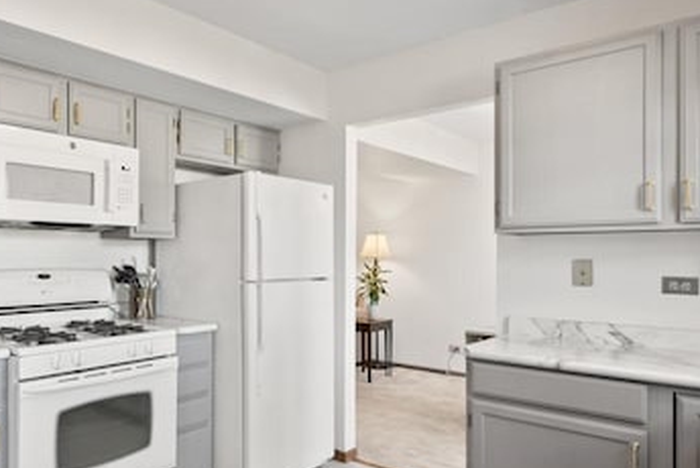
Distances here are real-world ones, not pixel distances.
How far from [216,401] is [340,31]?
2089 mm

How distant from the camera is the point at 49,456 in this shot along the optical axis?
79.6 inches

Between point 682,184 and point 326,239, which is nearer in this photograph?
point 682,184

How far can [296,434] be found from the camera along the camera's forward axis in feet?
10.4

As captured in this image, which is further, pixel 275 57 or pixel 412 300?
pixel 412 300

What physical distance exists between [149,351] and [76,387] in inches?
16.6

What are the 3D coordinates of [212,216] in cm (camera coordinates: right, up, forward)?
(-76, 9, 303)

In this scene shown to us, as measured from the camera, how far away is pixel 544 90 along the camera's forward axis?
270cm

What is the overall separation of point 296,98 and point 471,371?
190cm

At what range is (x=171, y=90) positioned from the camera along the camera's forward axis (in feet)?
9.61

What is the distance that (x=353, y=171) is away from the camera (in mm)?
3789

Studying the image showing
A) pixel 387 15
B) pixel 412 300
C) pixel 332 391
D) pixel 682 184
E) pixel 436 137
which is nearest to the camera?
pixel 682 184

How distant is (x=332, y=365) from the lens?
3.53 meters

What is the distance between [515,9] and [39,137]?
2.33 m

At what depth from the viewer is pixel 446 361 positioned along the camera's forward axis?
21.4 feet

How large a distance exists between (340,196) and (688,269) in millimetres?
1787

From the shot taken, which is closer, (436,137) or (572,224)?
(572,224)

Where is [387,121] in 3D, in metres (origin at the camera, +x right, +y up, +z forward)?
(0.19, 0.68, 3.63)

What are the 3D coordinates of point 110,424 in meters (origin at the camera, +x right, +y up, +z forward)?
(-1.05, -0.83, 2.30)

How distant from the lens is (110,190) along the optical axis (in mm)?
2682

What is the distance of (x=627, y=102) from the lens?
8.36ft

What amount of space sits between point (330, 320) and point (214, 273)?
0.84 m

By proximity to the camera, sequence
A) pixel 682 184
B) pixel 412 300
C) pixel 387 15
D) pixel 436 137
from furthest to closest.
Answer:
pixel 412 300 > pixel 436 137 > pixel 387 15 > pixel 682 184
